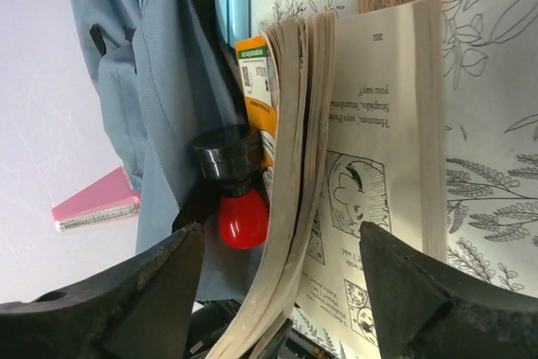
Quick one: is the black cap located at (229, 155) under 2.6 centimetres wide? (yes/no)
No
